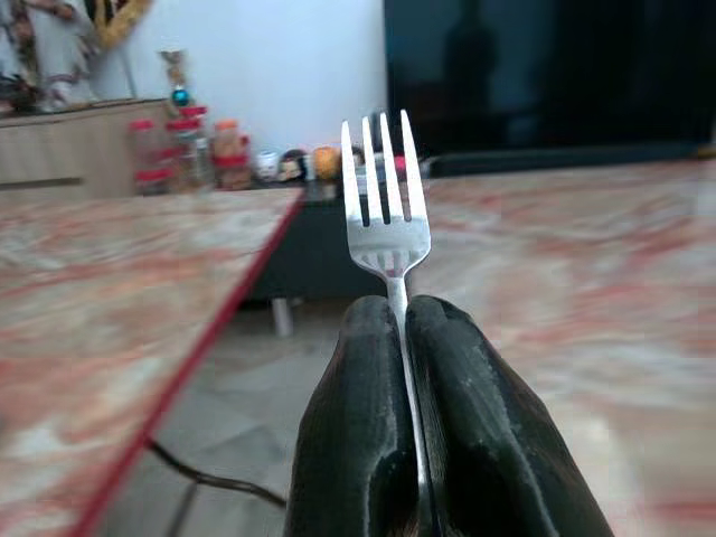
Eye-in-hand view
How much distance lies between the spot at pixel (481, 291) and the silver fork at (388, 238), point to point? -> Approx. 34.3cm
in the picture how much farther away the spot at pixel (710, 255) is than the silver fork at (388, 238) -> Approx. 34.0cm
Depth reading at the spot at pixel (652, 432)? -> Approx. 26.8cm
